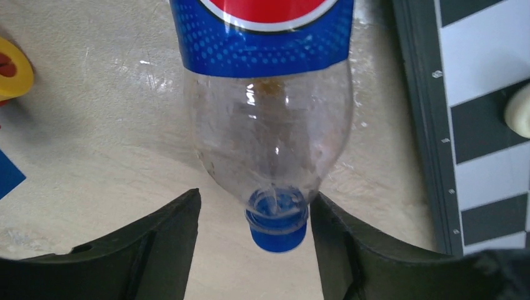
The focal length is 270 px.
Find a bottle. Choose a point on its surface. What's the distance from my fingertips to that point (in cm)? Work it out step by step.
Where the fingertips would meet: pixel (254, 196), depth: about 14.8 cm
Bottle: pixel (264, 48), depth: about 6.8 cm
Ahead = object depth - fingertip depth = 6.8 - 14.8 = -8.0 cm
Right of the fingertips: about 0.7 cm
Down from the fingertips: about -5.1 cm
Distance = sqrt(ahead^2 + right^2 + down^2) = sqrt((-8.0)^2 + 0.7^2 + (-5.1)^2) = 9.5 cm
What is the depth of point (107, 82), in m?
0.13
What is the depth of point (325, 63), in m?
0.07
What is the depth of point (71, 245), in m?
0.20
